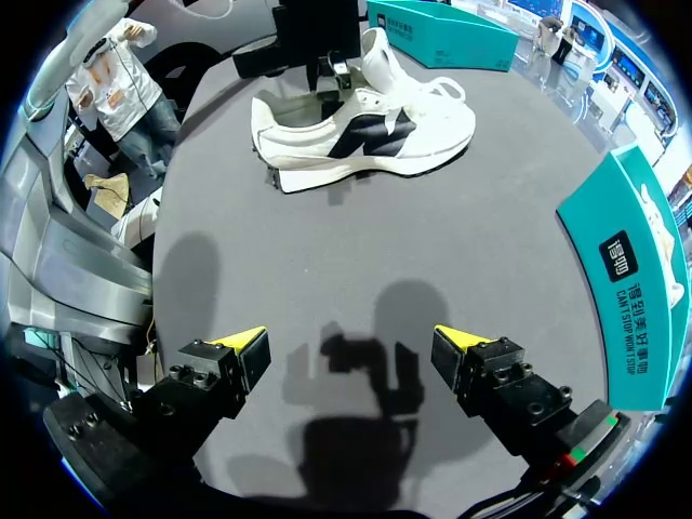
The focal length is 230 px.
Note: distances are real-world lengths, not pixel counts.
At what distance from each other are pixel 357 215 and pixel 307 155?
8.9 centimetres

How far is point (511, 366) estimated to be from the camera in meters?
0.063

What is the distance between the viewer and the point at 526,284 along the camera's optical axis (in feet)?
0.680

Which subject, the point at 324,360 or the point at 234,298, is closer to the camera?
the point at 324,360

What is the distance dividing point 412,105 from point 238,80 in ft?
1.808

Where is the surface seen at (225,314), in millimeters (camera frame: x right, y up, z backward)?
(-146, -75, -231)

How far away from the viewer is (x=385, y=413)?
0.179m

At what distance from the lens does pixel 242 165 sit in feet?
1.024

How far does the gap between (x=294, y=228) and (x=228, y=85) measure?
0.556 metres

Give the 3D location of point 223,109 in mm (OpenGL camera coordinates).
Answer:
(-297, 324, -399)

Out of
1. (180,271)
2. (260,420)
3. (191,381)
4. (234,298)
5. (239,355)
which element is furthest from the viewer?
(180,271)

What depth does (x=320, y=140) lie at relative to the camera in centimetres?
22.6

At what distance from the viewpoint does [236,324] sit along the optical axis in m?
0.225

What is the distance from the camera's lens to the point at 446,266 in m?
0.228

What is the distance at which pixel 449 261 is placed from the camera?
0.752ft

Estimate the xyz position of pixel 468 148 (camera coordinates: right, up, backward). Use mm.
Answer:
(174, 149, -284)

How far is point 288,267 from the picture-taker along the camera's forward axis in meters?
0.244

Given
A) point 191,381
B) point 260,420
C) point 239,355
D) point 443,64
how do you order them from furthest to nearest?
point 443,64
point 260,420
point 239,355
point 191,381

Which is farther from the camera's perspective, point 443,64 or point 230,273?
point 443,64

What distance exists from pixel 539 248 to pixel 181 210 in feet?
1.733

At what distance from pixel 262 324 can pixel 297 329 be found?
0.041 metres

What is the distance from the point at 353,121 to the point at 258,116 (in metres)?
0.107
